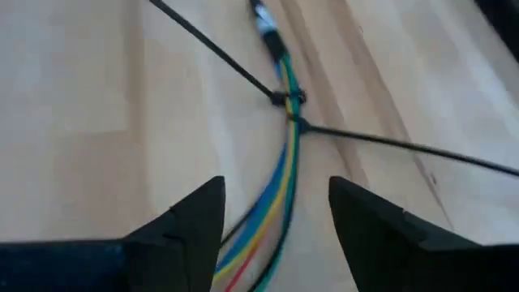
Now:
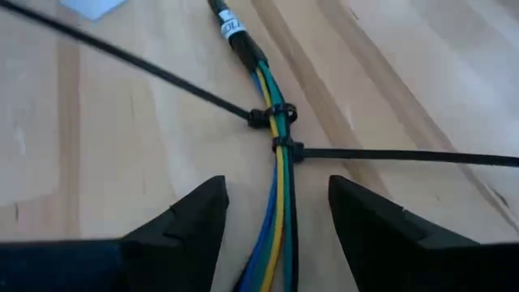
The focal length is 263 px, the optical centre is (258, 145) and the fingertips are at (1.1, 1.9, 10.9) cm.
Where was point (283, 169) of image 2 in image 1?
[292, 145]
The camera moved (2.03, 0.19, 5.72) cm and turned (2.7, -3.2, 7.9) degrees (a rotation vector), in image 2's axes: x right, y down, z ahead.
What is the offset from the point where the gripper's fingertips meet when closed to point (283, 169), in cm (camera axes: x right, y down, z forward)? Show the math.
Same point in image 1: (292, 145)
Lens distortion: small
Without the rotation = (292, 145) rotated by (-2.7, 3.2, -7.9) degrees = (308, 152)
Parallax in x = 308 - 283 = 25 px
Pixels from centre = 308 - 258 = 50 px
Depth = (focal length · move right - pixels from centre · move ahead) / parallax = (263 · 2.03 - 50 · 5.72) / 25 = (533.89 - 286) / 25 = 247.89 / 25 = 9.9 cm
Right of the camera = (x - centre x) · depth / focal length = (283 - 258) · 9.9 / 263 = 0.9 cm
Down from the camera = (y - centre y) · depth / focal length = (169 - 145) · 9.9 / 263 = 0.9 cm
From the fingertips = (right, down, depth) - fingertips = (0.9, 0.9, 9.9) - (1.1, 1.9, 10.9) = (-0.2, -1.0, -1.0) cm
Between the fingers? maybe
